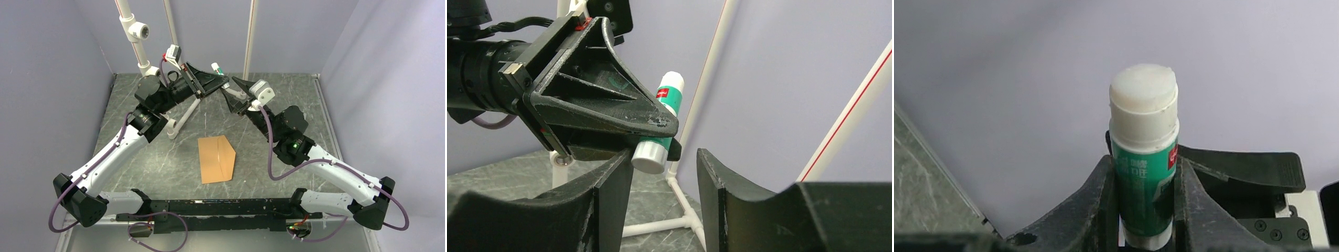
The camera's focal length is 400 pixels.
1. Range to the spot at (914,216)?
Depth: 667 millimeters.
2. Taking the spot at (1248,236) as the reference, how far behind it is the spot at (1008,130) in depth?
Roughly 713 millimeters.
3. Work out whether the green-and-white glue stick near (1145,126) or the spot at (1060,161) is the more distant one.
The farther one is the spot at (1060,161).
4. the spot at (1269,32) further than 400 millimeters from cam
yes
5. In this picture, how far from the camera is the spot at (1111,29)?
That's 706 millimeters.
6. how far away is the spot at (1105,234) from the camera in this shot
Depth: 80 millimeters.
7. Can you estimate how far the spot at (1248,236) is from the green-and-white glue stick near (1145,126)?
Roughly 37 millimeters in a straight line.
8. Let me check the distance from the spot at (1111,29) to the spot at (914,216).
440 millimeters or so.
